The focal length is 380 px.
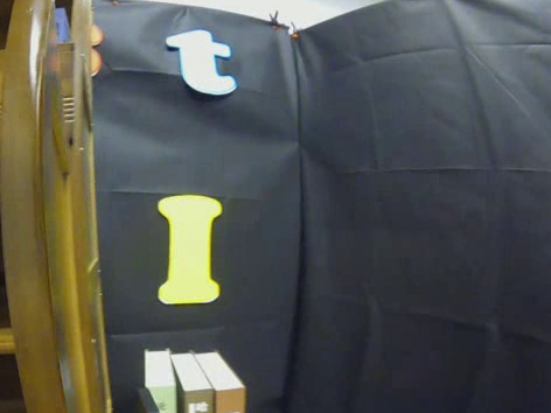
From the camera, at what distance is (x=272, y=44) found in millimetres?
1254

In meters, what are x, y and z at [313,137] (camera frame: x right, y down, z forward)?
(0.130, -0.252, 1.187)

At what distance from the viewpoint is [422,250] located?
86.6cm

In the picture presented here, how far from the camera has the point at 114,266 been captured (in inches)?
33.82

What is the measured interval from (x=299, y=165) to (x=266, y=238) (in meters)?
0.300

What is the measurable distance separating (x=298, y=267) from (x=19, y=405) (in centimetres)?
89.7

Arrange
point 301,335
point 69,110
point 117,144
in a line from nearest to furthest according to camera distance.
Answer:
1. point 69,110
2. point 117,144
3. point 301,335

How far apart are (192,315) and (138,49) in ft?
2.936

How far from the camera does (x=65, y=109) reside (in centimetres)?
32.6

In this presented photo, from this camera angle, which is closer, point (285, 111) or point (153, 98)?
point (153, 98)

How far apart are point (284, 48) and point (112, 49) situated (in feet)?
1.962

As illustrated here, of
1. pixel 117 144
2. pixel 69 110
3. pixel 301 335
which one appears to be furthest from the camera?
pixel 301 335

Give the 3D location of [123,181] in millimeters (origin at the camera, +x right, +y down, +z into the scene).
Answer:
(-377, -83, 893)

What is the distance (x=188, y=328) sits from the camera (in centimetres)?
95.1

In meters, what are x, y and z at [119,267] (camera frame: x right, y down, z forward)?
(-0.390, 0.169, 0.865)

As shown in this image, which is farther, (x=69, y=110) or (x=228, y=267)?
(x=228, y=267)

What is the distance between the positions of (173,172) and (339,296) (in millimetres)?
599

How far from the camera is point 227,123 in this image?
108.1cm

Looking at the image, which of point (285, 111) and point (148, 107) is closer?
point (148, 107)

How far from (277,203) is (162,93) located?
0.488 m

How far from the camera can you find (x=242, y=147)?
1101mm

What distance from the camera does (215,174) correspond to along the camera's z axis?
3.398 feet

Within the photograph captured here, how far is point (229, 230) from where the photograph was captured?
40.96 inches
